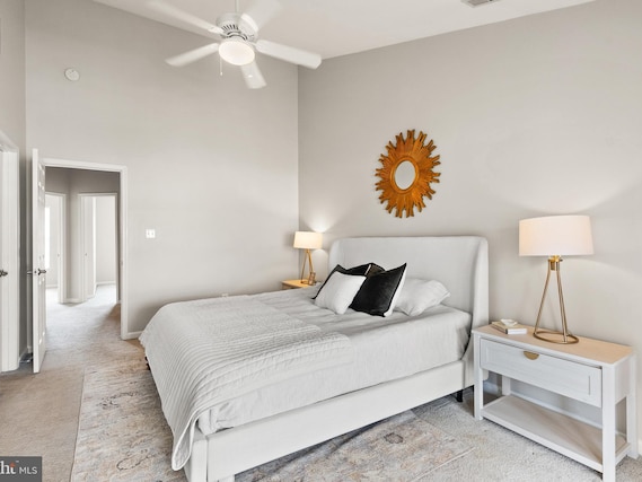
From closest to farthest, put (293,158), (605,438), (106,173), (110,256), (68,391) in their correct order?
1. (605,438)
2. (68,391)
3. (293,158)
4. (106,173)
5. (110,256)

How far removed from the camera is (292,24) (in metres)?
3.80

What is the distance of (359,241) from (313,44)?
231 centimetres

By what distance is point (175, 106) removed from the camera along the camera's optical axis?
14.4 feet

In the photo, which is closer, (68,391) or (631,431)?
(631,431)

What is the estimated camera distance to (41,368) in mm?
3421

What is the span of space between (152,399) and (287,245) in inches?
112

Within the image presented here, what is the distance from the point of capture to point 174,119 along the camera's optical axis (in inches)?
173

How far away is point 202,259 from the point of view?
463 centimetres

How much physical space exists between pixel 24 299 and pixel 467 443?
4242mm

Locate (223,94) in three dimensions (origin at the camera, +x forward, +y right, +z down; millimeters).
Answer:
(4720, -1247, -1888)

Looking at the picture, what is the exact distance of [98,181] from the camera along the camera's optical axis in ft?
22.2

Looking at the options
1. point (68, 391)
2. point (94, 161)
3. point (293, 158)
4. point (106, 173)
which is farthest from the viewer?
point (106, 173)

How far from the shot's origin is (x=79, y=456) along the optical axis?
6.89ft

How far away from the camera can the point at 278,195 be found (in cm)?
518

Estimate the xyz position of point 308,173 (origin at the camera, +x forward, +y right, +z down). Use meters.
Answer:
(5.10, -0.17, -0.94)

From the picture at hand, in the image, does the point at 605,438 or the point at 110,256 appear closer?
the point at 605,438

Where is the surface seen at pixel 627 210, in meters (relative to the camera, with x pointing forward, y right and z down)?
(2.22, 1.88, -0.19)

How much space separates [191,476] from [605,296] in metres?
2.60

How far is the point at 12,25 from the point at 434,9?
362cm

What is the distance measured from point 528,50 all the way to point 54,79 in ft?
14.4

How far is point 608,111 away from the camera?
2.30 meters

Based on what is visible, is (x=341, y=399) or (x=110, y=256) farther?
(x=110, y=256)
